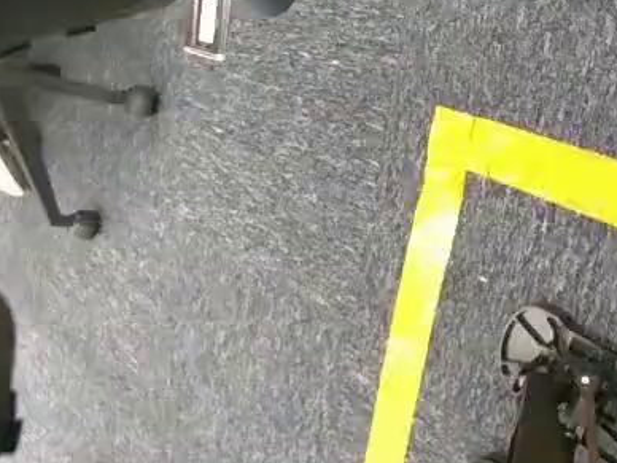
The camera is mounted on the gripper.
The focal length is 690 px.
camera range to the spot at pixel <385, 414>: 0.798 meters
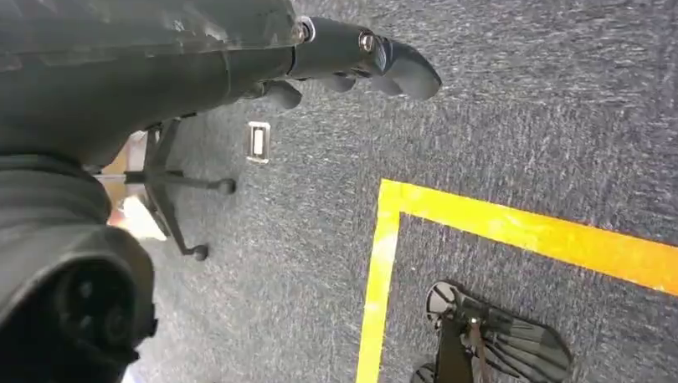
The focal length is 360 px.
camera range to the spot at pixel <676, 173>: 0.389 meters
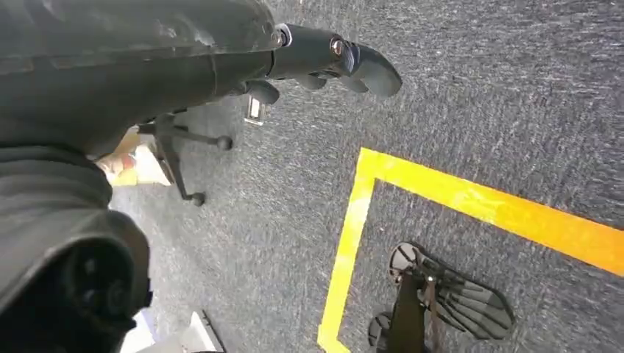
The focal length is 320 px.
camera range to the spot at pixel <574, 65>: 0.410 meters
